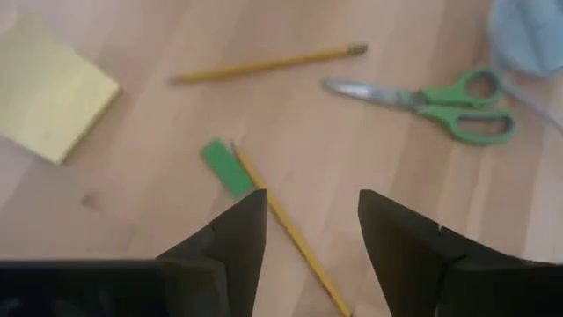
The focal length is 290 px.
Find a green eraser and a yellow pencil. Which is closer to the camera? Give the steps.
Green eraser: pixel (220, 158), depth ≈ 23.6 cm
Yellow pencil: pixel (354, 49), depth ≈ 27.1 cm
Depths: 23.6 < 27.1
Answer: green eraser
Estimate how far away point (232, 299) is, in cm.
7.6
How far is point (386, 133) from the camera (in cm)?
26.5
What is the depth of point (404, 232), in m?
0.07
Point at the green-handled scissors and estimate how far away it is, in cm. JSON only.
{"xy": [428, 101], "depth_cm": 27.3}
